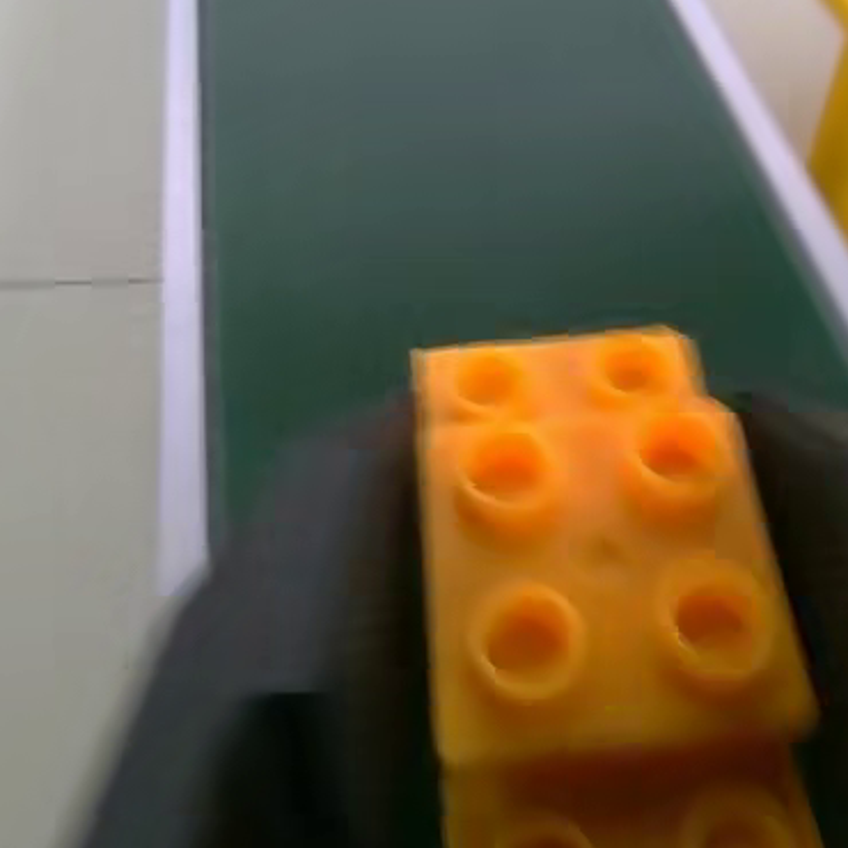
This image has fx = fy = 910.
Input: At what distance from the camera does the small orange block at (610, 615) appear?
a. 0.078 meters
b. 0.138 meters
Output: a
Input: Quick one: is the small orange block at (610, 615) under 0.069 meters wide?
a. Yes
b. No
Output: a
